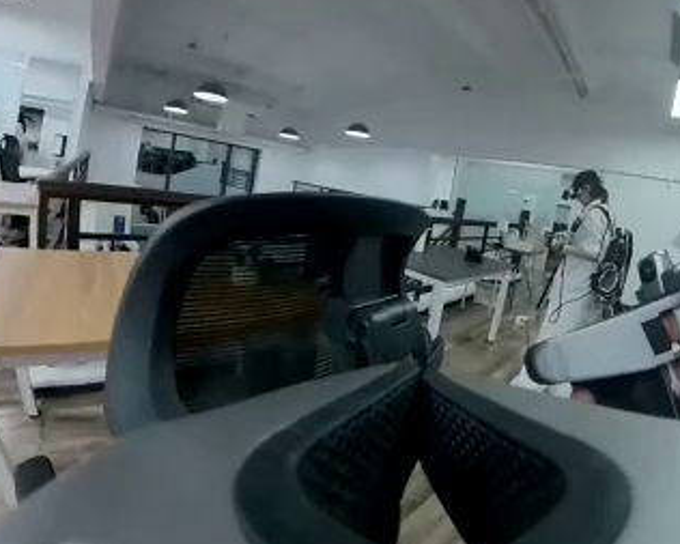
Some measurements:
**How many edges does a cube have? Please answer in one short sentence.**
A cube has twelve edges.

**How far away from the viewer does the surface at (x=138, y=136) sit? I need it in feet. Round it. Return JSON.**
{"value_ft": 22}

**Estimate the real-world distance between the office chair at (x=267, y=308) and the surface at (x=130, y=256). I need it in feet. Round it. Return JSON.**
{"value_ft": 5}

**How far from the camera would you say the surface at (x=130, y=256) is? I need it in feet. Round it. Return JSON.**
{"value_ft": 5}

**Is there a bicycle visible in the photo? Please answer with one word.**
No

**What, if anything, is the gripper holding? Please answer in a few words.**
Nothing; it is empty.

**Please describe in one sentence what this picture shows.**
The picture shows a bright, open office with desks, a mesh-backed chair close to the camera, dome-shaped hanging lamps, and a person in white clothing wearing a backpack, with dark gripper fingers in the foreground.

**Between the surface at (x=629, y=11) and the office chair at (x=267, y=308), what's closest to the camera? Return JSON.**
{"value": "office chair at (x=267, y=308)"}

